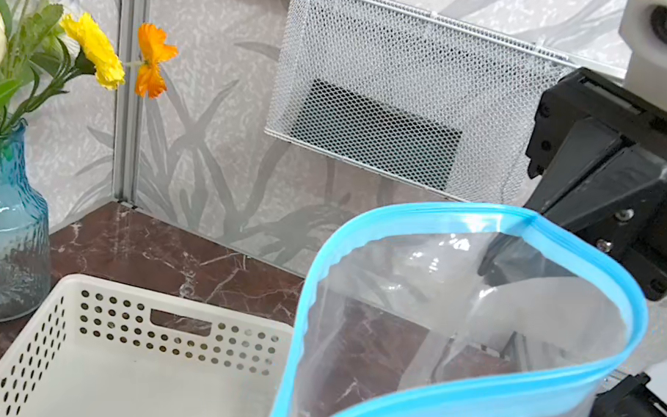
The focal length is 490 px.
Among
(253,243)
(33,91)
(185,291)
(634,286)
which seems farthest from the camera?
(253,243)

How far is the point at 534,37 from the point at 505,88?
77 millimetres

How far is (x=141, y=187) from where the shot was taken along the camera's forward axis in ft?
2.984

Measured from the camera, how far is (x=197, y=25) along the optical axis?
0.812 m

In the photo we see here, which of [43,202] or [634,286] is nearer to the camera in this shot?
[634,286]

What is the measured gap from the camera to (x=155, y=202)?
2.996 feet

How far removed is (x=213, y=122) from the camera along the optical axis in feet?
2.789

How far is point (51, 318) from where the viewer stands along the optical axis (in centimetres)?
45.0

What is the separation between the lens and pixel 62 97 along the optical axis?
718 mm

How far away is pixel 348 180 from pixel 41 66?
47.0 cm

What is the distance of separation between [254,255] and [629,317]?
0.764m

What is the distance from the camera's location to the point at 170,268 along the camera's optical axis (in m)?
0.708

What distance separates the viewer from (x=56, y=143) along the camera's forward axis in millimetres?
722

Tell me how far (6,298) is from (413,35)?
1.957 ft

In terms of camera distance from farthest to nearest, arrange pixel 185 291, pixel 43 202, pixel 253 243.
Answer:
pixel 253 243, pixel 185 291, pixel 43 202

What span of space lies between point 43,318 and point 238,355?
204mm

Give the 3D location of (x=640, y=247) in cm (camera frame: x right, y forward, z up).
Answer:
(14.9, 26.4, -2.1)

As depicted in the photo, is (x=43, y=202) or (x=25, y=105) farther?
(x=43, y=202)

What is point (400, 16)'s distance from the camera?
716 millimetres

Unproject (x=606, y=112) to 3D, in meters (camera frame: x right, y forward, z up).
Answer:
(0.124, 0.257, 0.038)

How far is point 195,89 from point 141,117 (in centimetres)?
11.6

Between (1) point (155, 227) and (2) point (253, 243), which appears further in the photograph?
(2) point (253, 243)

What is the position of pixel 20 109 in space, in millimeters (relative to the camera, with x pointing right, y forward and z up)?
(-330, 505, 97)
